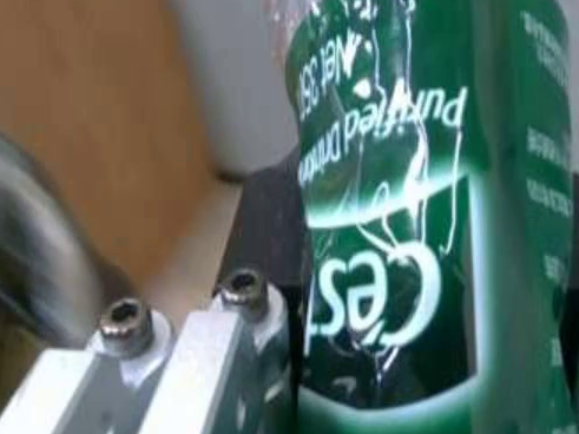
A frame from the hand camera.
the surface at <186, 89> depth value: 0.903 m
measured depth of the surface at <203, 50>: 0.864 m
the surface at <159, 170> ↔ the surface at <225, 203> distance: 0.124 m
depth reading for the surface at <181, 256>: 0.904 m
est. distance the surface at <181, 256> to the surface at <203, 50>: 0.238 m
